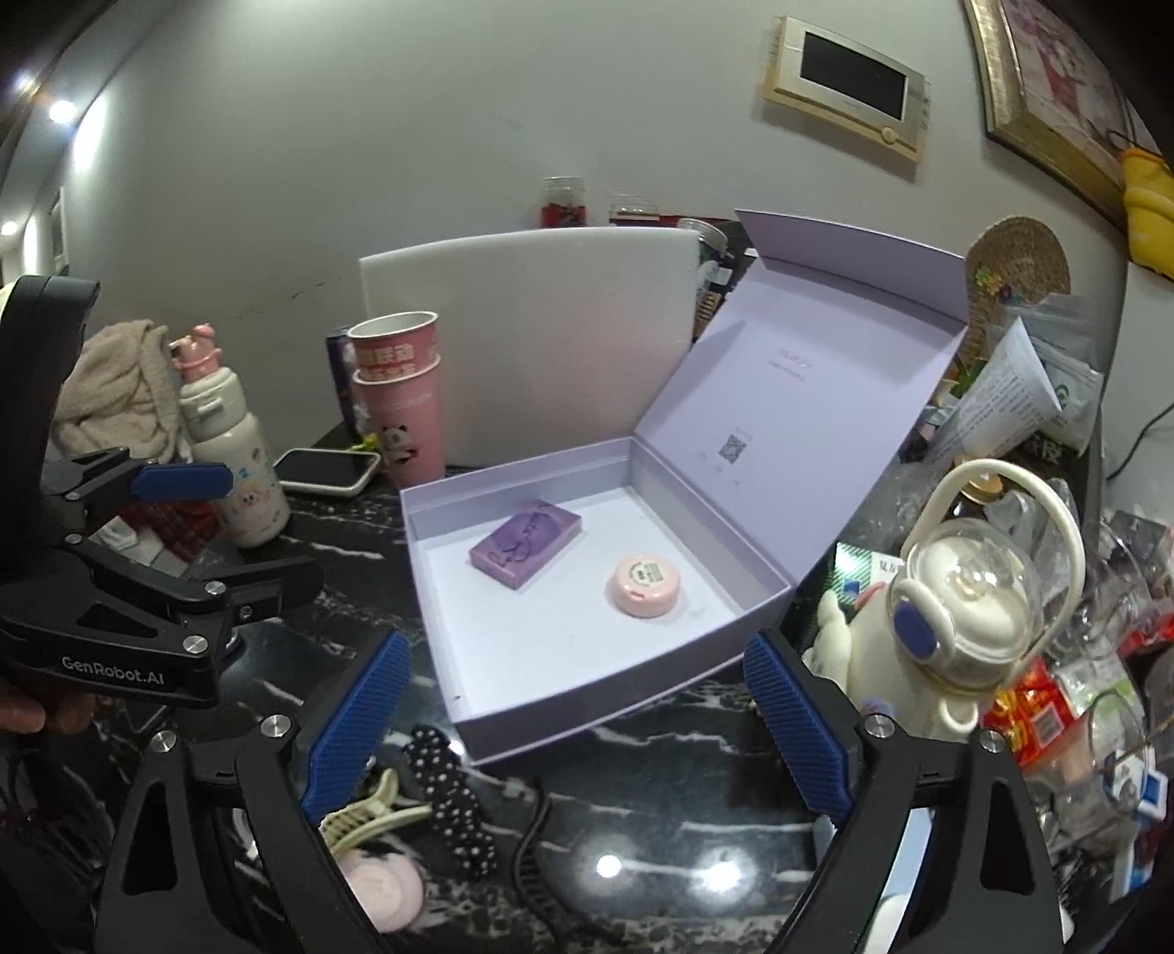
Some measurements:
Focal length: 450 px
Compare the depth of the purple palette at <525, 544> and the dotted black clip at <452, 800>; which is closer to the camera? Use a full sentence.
Looking at the purple palette at <525, 544> and the dotted black clip at <452, 800>, what sits nearer the lens is the dotted black clip.
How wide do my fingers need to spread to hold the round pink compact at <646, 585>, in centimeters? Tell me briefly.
Measured across, the round pink compact at <646, 585> comes to 5.3cm.
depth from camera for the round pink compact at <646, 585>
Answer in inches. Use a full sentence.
The distance between the lens and the round pink compact at <646, 585> is 12.5in.
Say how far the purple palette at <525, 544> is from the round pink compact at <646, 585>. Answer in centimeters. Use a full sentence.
The purple palette at <525, 544> and the round pink compact at <646, 585> are 10.6cm apart.
